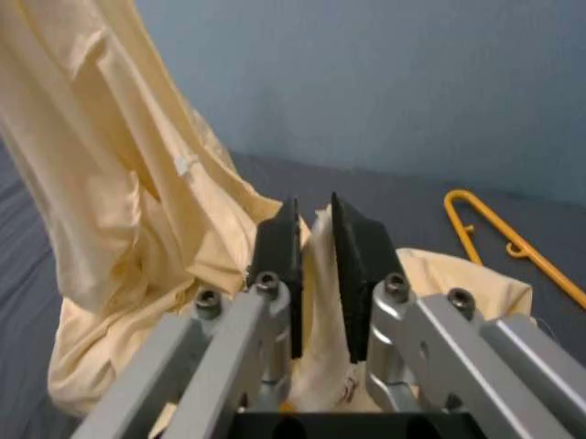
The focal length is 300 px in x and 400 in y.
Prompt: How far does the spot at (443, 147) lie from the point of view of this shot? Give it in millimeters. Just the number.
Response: 509

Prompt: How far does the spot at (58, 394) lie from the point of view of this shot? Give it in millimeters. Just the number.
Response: 318

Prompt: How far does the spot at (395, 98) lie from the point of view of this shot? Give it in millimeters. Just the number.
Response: 507

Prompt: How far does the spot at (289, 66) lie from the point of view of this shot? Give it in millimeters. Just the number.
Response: 561

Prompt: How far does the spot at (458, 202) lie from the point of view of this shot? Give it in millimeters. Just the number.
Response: 466

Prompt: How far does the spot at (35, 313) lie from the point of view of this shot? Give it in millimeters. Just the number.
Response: 460

